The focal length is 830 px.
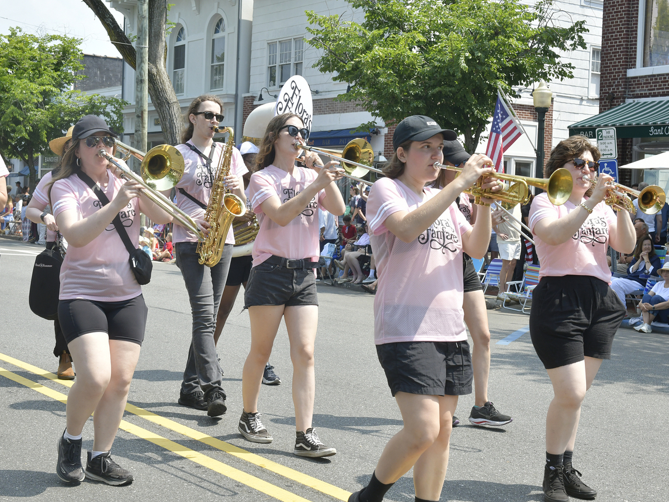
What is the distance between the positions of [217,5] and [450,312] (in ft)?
98.2

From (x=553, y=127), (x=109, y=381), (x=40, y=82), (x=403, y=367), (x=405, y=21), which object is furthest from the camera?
(x=40, y=82)

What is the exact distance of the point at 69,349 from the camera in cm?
413

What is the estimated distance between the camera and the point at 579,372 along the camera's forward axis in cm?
430

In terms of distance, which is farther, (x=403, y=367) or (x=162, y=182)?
(x=162, y=182)

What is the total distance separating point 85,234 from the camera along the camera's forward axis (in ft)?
13.3

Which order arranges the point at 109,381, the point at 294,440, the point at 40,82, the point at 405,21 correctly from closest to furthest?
the point at 109,381, the point at 294,440, the point at 405,21, the point at 40,82

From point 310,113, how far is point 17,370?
338cm

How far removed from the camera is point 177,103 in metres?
19.1

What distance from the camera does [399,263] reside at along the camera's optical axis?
3.53 meters

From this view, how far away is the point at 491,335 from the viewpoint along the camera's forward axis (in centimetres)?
1058

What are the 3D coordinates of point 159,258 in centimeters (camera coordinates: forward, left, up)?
(2011, 425, -17)

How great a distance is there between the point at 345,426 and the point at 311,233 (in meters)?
1.45

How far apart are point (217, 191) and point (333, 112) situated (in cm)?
2169

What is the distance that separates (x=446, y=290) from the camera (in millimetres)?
3538

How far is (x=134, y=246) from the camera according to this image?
437cm

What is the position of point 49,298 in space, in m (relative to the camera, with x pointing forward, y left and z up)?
(5.95, 2.05, -0.35)

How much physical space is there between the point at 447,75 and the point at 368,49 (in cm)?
199

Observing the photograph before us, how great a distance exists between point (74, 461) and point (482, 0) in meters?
15.1

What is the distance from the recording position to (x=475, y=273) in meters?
5.80

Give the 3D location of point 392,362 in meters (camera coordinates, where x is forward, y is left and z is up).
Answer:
(3.46, -0.24, -0.46)

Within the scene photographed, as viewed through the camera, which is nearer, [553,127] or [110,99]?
[553,127]

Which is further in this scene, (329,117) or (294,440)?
(329,117)
